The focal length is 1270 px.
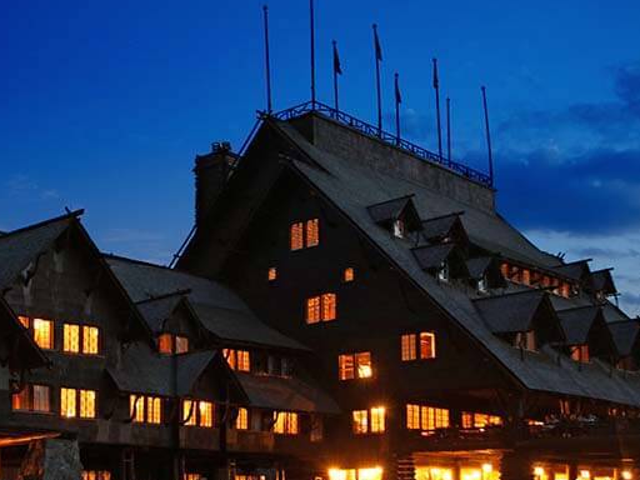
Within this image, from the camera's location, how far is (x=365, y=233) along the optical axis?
211 ft

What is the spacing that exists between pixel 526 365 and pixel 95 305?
2109 centimetres

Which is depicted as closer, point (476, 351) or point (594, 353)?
point (476, 351)

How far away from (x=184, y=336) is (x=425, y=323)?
11.8 metres

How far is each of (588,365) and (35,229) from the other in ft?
104

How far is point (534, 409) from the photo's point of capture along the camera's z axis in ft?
214

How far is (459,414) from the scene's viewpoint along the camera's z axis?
6728 cm

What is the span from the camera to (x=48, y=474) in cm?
4940

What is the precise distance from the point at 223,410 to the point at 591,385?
20.3 m

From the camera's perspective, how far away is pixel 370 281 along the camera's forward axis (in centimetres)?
6481

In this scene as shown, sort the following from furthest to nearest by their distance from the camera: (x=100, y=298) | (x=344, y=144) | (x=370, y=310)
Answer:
(x=344, y=144) → (x=370, y=310) → (x=100, y=298)

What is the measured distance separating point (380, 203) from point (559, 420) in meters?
17.1

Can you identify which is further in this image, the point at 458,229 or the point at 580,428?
the point at 458,229

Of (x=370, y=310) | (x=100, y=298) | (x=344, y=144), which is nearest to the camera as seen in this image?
(x=100, y=298)

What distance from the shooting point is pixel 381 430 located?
207 ft

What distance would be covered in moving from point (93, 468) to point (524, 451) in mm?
19609

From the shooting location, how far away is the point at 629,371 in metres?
75.5

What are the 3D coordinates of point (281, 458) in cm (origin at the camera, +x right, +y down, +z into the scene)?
(-190, 1090, 6318)

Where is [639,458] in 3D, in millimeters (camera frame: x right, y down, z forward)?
(14083, 9636, 56626)

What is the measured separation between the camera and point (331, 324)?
6644cm

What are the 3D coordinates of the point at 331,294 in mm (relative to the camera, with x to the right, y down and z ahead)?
(619, 2857, 66646)

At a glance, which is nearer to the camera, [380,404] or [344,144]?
[380,404]

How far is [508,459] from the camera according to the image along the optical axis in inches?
2332
